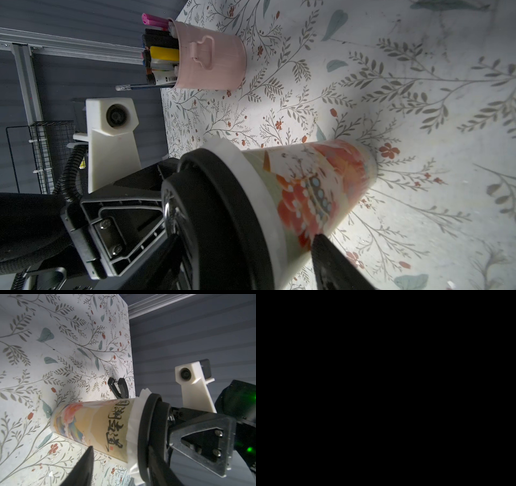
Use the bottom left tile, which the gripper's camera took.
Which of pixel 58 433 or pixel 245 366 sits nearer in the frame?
pixel 58 433

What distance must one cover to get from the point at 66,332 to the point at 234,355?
0.551 metres

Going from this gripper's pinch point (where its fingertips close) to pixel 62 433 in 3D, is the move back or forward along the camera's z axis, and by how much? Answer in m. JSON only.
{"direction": "forward", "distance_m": 0.061}

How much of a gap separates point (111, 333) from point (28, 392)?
291 millimetres

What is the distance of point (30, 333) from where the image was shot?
15.1 centimetres

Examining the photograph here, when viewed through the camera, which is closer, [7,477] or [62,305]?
[7,477]

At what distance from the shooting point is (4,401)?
0.409ft

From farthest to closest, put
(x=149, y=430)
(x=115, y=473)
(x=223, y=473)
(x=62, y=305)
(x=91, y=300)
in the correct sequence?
(x=115, y=473) > (x=91, y=300) > (x=62, y=305) > (x=223, y=473) > (x=149, y=430)

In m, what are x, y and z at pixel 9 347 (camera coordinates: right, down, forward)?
(-0.157, -0.053, 0.130)

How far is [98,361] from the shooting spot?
290 millimetres

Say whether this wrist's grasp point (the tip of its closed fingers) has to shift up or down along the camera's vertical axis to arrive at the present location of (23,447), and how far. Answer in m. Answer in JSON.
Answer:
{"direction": "down", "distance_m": 0.025}

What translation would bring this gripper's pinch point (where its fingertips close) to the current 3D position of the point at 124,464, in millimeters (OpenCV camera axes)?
(4, 21, 14)

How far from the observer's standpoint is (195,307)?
0.441 meters

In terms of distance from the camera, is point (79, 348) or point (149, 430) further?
point (79, 348)

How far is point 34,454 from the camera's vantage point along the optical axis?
0.498 ft

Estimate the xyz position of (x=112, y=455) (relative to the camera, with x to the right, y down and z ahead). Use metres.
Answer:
(-0.016, 0.064, 0.111)

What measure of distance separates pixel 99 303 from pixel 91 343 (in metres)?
0.124

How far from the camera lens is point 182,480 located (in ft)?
1.810

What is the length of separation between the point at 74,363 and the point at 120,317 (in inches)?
11.91

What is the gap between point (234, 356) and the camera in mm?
423

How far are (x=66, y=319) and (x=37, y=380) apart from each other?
12.8 cm

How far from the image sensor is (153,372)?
1.787 feet

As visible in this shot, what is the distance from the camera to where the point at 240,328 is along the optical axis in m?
0.405

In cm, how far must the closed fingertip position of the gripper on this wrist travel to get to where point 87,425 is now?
5.2

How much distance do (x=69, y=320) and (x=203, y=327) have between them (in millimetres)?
479

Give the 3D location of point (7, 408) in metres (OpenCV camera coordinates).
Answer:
(-0.156, 0.023, 0.127)

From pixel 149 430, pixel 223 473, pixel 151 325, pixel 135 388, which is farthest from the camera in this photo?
pixel 135 388
